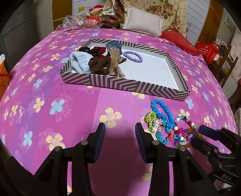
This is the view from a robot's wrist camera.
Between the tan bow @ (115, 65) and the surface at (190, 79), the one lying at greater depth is the surface at (190, 79).
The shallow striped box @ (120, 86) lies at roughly 20.0 cm from the camera.
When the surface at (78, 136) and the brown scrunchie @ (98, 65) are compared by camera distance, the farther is the brown scrunchie @ (98, 65).
